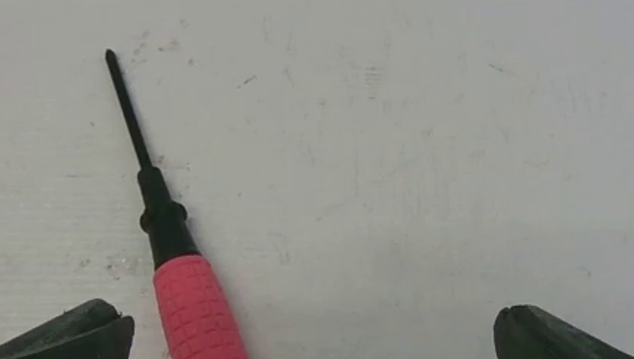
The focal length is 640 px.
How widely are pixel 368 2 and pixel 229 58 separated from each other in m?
0.07

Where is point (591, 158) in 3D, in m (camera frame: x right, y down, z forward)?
(0.110, -0.008, 0.257)

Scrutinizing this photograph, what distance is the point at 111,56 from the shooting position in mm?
264

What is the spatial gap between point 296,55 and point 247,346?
12.6 centimetres

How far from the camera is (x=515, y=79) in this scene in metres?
0.28

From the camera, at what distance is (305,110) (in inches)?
10.23

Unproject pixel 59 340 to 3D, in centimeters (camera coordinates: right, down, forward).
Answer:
(-4.7, 2.9, 11.4)

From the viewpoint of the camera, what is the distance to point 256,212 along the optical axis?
0.767 ft

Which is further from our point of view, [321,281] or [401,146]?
[401,146]

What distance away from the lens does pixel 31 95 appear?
0.26 metres

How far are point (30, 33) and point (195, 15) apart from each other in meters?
0.07

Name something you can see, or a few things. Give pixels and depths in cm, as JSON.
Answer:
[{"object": "screwdriver", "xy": [204, 343], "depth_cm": 18.6}]

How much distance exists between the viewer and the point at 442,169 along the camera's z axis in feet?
0.82

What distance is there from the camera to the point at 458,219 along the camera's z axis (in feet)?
0.78

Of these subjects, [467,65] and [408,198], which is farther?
[467,65]

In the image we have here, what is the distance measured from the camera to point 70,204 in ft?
0.76

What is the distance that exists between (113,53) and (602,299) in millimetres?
211

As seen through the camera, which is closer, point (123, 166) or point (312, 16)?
point (123, 166)
